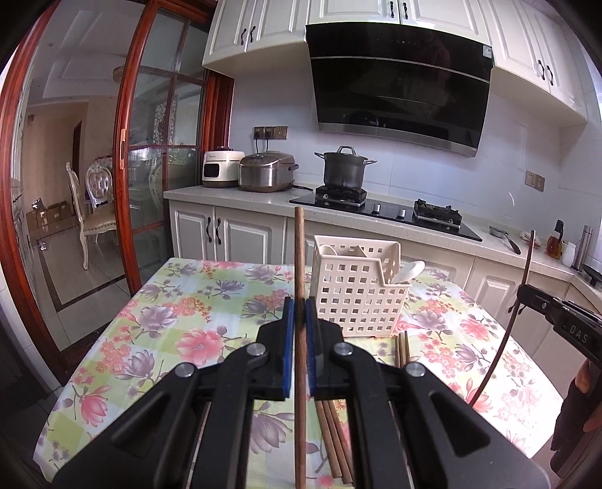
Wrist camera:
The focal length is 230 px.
Which one is deeper in the image, point x=275, y=271 or the lidded pot @ x=344, y=169? lidded pot @ x=344, y=169
Need depth of the white perforated utensil basket @ x=358, y=290 from the camera. (Unit: millimetres) Number only. 321
Which is further off, point x=230, y=316 or point x=426, y=209? point x=426, y=209
I need to know: is point x=427, y=197 nearer the camera than point x=438, y=304 is? no
Under 2100 millimetres from the camera, point x=412, y=135? yes
the depth at point x=292, y=246? (Unit: millimetres) Number only. 943
Measure the white perforated utensil basket @ x=358, y=290 to the lidded pot @ x=344, y=169, straight line. (Unit: millimetres) Number only. 775
